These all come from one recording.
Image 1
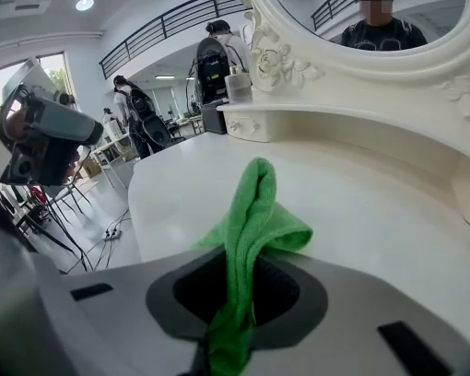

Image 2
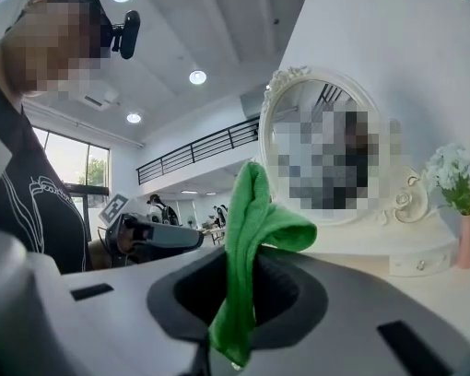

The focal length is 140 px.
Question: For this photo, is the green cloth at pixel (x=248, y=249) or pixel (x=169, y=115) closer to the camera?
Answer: green cloth at pixel (x=248, y=249)

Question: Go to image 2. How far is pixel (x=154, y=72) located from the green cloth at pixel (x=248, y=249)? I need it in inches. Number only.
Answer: 209.9

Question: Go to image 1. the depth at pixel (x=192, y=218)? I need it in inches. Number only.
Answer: 6.6

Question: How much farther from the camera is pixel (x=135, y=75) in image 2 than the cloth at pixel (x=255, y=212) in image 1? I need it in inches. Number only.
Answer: 114.1

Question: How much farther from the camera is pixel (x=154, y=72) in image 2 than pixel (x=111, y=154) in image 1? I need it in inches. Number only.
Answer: 29.8

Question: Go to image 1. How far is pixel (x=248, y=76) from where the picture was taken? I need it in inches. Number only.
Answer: 11.4

